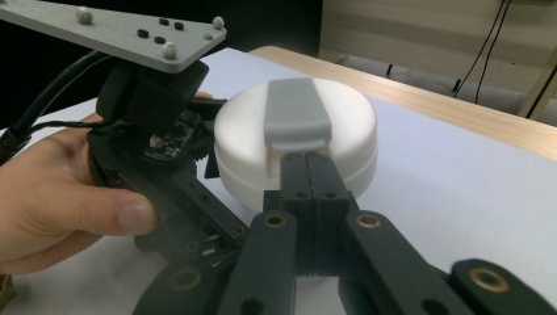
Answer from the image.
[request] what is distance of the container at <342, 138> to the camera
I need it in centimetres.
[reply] 10.5 cm
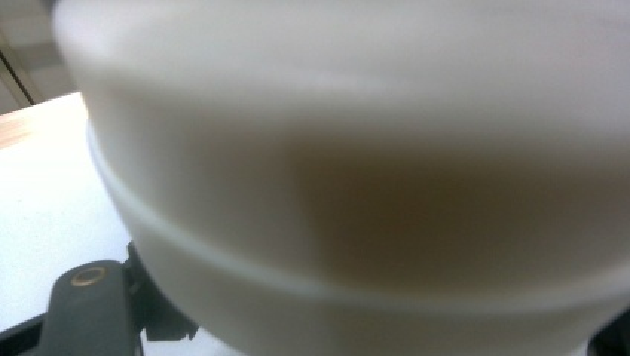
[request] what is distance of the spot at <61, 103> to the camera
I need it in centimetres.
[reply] 28.9 cm
